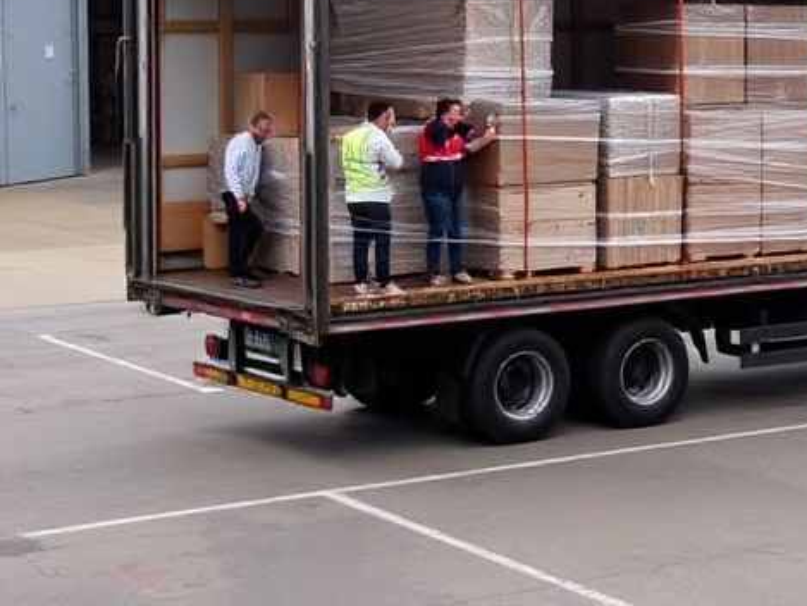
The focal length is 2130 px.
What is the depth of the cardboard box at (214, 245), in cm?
1474.2
